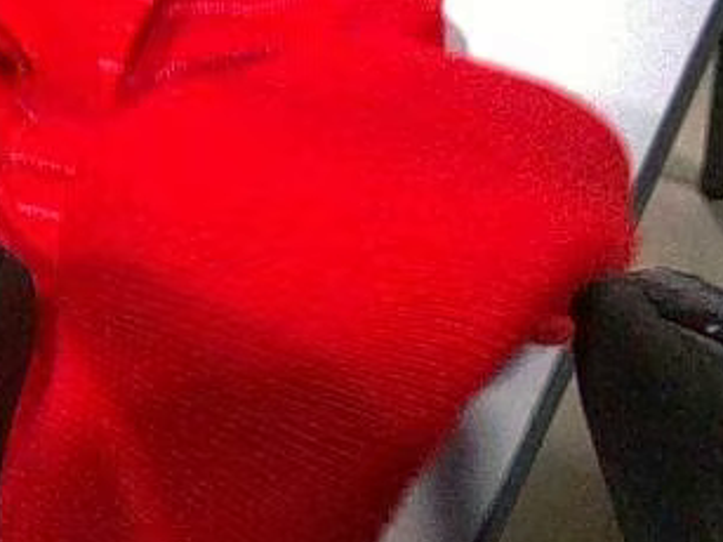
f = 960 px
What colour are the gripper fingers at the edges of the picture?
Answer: Black or dark grey
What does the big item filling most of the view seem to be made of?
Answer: Knitted fabric
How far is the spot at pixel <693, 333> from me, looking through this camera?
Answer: 8.5 cm
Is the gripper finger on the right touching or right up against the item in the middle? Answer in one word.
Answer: Yes
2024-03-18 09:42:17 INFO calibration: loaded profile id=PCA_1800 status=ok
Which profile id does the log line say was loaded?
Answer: PCA_1800
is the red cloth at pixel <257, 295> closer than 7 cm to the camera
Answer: no
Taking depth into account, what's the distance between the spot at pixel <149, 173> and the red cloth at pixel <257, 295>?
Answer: 2.2 cm
